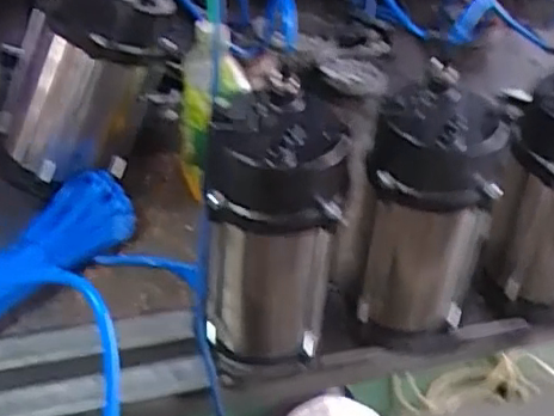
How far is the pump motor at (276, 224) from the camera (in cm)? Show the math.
Opposite edges: (282, 72), (266, 372)
True size ≈ 27.3 cm
Size in the image = √((282 - 266)² + (372 - 72)²) = 300 px
Focal length ≈ 710 px
Distance = focal length × true size / size in the image = 710 × 27.3 / 300 = 64.6 cm
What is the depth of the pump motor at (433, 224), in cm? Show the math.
Opposite edges: (452, 86), (409, 333)
True size ≈ 23.8 cm
Size in the image = √((452 - 409)² + (333 - 86)²) = 251 px
Distance = focal length × true size / size in the image = 710 × 23.8 / 251 = 67.3 cm
